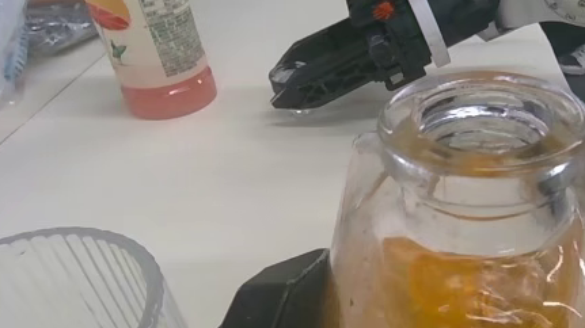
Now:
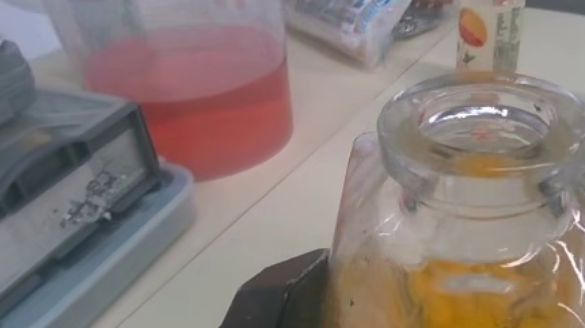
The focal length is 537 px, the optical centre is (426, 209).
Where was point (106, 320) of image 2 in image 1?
out of view
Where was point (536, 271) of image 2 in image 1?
moved
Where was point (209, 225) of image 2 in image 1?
out of view
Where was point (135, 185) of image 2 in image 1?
out of view
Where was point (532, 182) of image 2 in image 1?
moved
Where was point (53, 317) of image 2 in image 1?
out of view
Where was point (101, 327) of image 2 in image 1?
out of view
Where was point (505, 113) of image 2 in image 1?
moved
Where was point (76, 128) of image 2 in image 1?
out of view
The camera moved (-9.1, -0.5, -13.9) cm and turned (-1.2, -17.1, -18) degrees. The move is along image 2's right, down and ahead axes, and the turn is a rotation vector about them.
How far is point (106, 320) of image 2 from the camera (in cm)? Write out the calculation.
In image 1: out of view, so can't triangulate
Estimated depth ≈ 32.5 cm
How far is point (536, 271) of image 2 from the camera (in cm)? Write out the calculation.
In image 1: it moved, so can't triangulate
Estimated depth ≈ 8.1 cm
